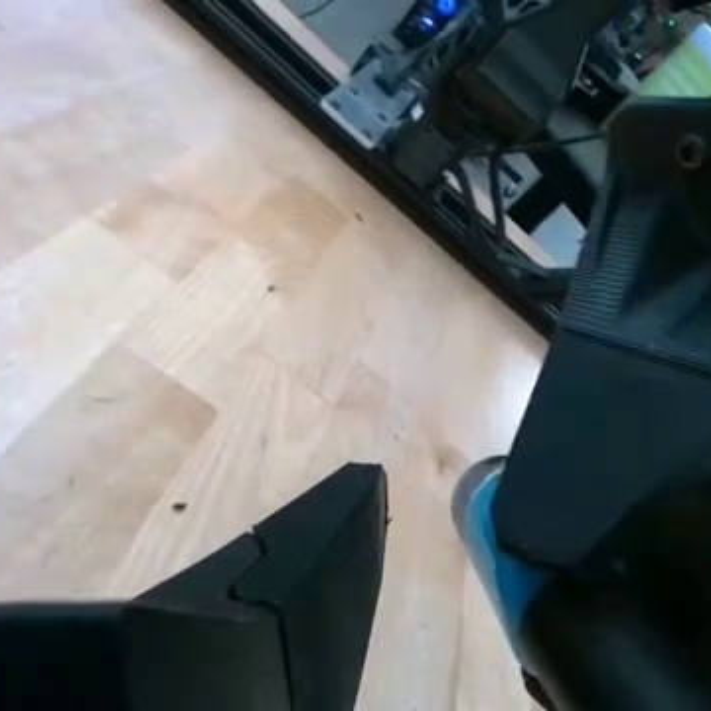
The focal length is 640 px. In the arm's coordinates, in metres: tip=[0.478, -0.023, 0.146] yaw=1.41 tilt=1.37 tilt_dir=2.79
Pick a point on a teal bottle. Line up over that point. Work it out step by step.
Teal bottle: pixel (480, 518)
Going straight down, the gripper lands at: (512, 474)
Error right in the image ≈ -0.015 m
Error up in the image ≈ -0.023 m
Image right, in the arm's axes = (cos(yaw), sin(yaw)) = (cos(1.41), sin(1.41)) = (0.160, 0.987)
Image up, in the arm's axes = (-sin(yaw), cos(yaw)) = (-0.987, 0.160)
Move = error right × image right + error up × image up = -0.015 × (0.160, 0.987) + (-0.023) × (-0.987, 0.160) = (0.020, -0.018) m
Goal = tip + move = (0.478, -0.023) + (0.020, -0.018) = (0.498, -0.041) m
Length of the move = √(0.020² + (-0.018)²) = 0.027 m
Already lined up (within 0.02 m)? 0.027 ≥ 0.02, so no
